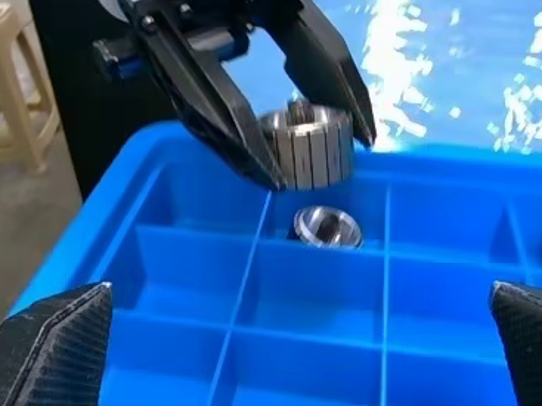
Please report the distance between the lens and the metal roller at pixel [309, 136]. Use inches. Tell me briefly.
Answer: The distance from the camera to the metal roller at pixel [309, 136] is 7.5 inches.
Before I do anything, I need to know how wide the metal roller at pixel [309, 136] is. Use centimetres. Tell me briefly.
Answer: For the metal roller at pixel [309, 136], the width is 2.9 centimetres.
